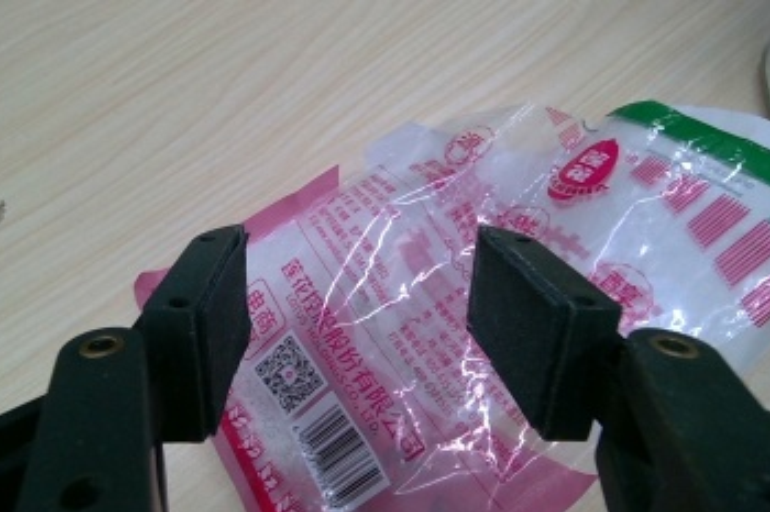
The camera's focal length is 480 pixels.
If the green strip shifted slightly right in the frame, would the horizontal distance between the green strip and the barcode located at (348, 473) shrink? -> no
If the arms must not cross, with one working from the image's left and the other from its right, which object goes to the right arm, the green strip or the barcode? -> the green strip
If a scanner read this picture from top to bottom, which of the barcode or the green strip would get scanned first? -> the green strip
